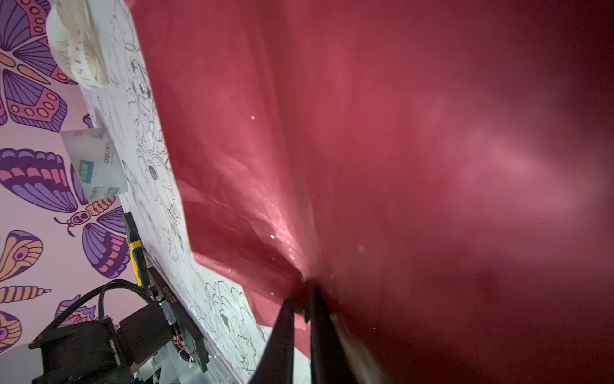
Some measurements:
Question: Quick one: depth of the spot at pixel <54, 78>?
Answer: 41.1 cm

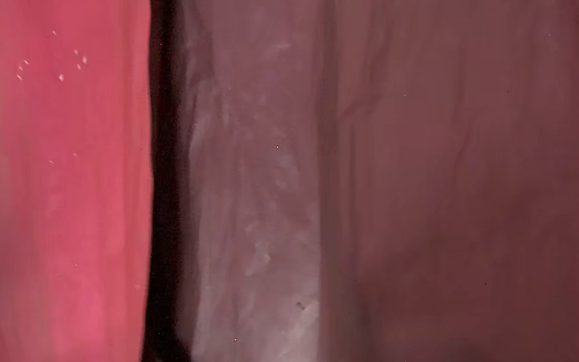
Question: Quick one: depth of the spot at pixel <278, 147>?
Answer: 16.3 cm

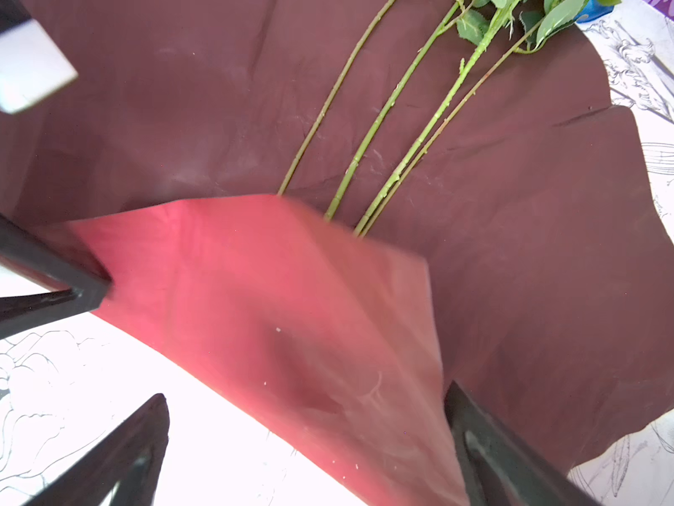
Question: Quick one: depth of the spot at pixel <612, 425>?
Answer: 25.7 cm

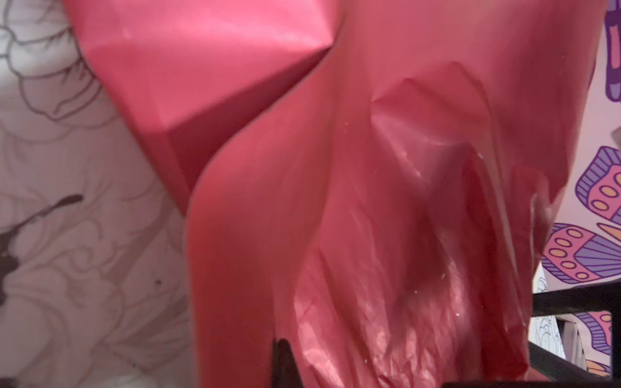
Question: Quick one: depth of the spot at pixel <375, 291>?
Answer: 14.7 cm

